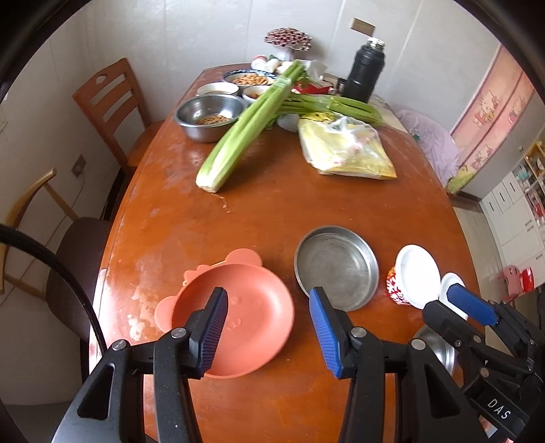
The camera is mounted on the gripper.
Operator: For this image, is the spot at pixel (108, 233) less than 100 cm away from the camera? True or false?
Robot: True.
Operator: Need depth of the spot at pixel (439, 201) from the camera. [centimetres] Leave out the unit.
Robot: 44.5
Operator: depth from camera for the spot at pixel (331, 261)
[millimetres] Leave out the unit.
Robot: 318
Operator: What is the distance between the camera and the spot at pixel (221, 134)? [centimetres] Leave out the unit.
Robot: 38.4
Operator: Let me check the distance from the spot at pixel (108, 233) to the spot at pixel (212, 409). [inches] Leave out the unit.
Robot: 27.2
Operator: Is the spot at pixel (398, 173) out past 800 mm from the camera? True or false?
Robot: False.
